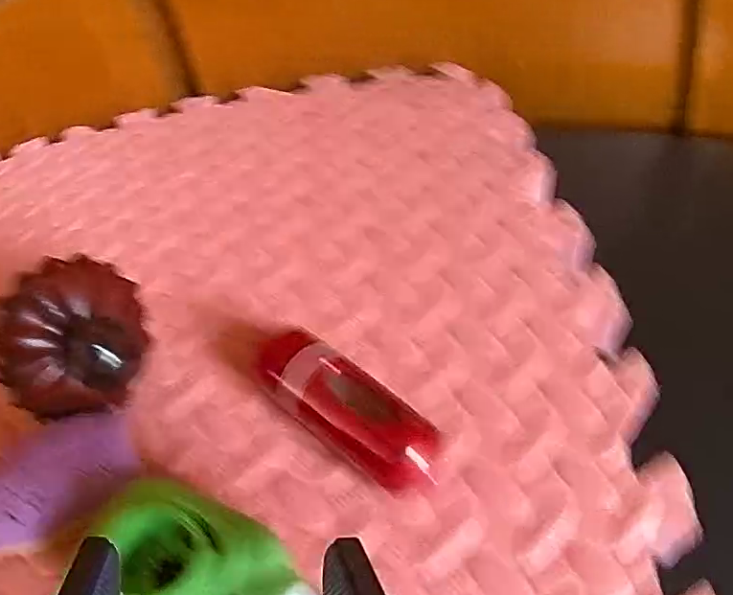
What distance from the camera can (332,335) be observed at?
0.23 m

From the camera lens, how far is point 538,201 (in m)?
0.28

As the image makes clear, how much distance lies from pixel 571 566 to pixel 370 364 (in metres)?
0.10

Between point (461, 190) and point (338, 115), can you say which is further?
point (338, 115)

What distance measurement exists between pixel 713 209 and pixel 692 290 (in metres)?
0.09

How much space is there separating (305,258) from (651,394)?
15.6 centimetres

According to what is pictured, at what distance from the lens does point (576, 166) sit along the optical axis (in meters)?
0.33

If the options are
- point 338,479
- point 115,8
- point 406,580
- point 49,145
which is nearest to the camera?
point 406,580

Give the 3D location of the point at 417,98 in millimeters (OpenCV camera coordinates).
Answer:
(37, -127, 364)

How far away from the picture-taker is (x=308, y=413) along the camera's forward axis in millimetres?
184

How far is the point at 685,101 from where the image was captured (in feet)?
1.35

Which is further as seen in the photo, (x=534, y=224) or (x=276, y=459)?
(x=534, y=224)

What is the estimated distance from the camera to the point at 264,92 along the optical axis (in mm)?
389

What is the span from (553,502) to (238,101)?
323mm

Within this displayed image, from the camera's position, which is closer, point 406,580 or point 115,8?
point 406,580

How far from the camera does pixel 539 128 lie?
0.43 meters

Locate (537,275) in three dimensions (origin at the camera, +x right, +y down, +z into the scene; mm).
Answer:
(74, -11, 246)

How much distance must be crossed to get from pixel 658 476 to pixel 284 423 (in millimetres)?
134

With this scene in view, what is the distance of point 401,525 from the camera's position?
0.17 m

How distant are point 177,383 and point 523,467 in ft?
0.43

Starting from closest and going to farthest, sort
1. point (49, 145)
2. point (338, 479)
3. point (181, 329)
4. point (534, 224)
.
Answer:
point (338, 479) < point (181, 329) < point (534, 224) < point (49, 145)

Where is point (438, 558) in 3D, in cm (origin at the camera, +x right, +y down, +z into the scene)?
(2.4, 7.6, 16.4)

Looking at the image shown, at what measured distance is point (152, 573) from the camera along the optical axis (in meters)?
0.13
